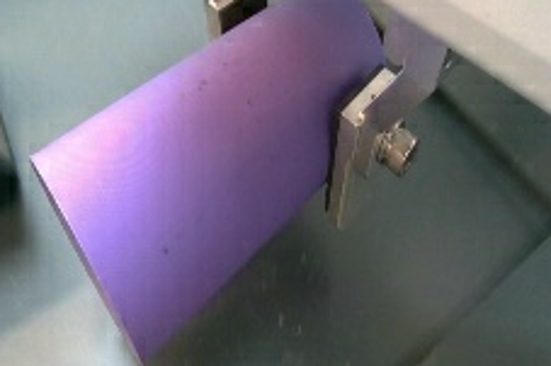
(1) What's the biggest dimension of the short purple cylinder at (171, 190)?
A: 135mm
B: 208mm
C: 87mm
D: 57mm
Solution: C
